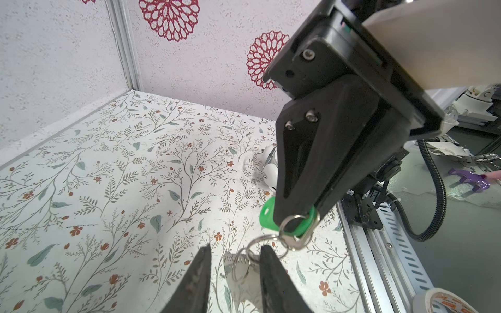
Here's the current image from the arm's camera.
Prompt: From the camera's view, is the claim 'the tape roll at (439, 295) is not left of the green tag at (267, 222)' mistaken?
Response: no

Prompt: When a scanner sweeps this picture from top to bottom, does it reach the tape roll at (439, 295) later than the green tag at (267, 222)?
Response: yes

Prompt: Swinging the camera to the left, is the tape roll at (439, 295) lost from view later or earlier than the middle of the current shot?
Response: earlier

